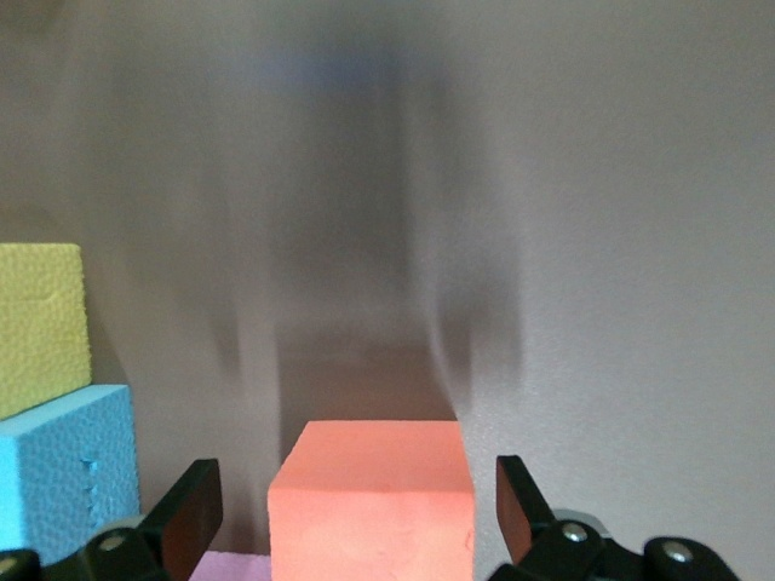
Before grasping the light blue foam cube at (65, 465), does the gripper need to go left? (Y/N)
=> Y.
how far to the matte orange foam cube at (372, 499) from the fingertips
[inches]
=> Roughly 1.3 in.
